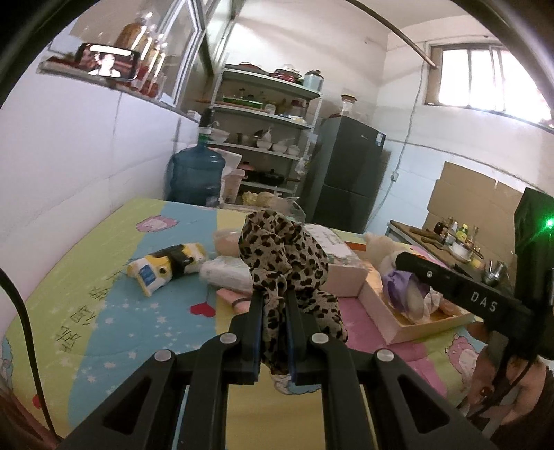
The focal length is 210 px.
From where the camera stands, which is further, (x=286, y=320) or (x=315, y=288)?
(x=315, y=288)

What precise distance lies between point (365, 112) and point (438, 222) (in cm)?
172.6

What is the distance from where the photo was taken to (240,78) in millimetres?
1617

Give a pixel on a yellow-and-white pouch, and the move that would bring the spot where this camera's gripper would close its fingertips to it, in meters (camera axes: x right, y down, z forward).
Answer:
[166,268], offset (-0.124, -0.004, 0.089)

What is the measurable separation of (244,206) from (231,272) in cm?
90.7

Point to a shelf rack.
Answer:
(266,138)

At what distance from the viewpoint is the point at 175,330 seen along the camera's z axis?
17.6 cm

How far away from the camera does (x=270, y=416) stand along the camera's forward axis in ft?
0.404

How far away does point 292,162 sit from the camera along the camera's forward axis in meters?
2.188

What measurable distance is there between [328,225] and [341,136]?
3.061 feet

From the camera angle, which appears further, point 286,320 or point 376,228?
point 376,228

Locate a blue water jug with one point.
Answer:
[195, 172]

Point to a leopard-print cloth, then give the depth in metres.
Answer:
(282, 252), 0.116 metres

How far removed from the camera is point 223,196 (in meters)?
1.435

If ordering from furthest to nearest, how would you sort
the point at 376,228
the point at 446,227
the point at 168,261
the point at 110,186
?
the point at 376,228 → the point at 446,227 → the point at 110,186 → the point at 168,261

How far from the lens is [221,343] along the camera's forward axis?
2.73 inches

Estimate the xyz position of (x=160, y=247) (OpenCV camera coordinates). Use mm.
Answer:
(-177, 9, 294)

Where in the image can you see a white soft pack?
(225, 273)

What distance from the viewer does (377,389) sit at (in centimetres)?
5.0

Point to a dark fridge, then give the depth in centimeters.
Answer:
(350, 172), 194.9 centimeters

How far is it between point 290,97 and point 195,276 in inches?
92.98

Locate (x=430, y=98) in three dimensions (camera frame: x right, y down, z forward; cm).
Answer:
(159.8, -146.6, 134.8)

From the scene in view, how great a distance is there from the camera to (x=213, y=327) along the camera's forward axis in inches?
7.67
